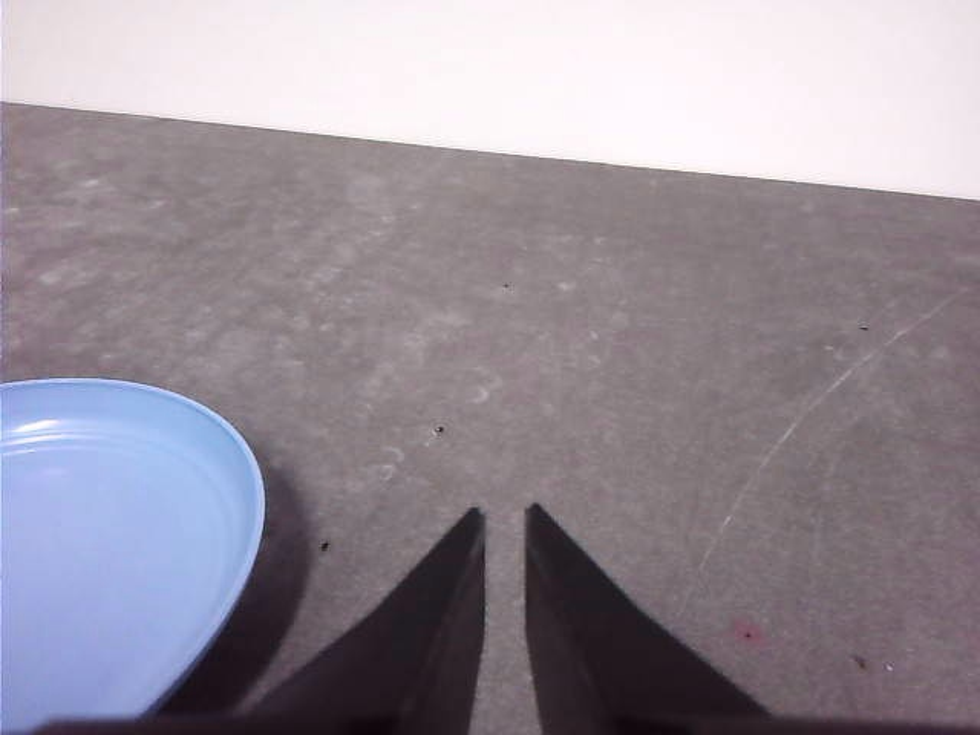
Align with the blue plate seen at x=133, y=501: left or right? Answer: Left.
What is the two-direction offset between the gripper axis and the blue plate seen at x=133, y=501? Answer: Left by 15 cm; down by 8 cm.
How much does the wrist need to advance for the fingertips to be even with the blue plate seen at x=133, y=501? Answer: 14 cm.
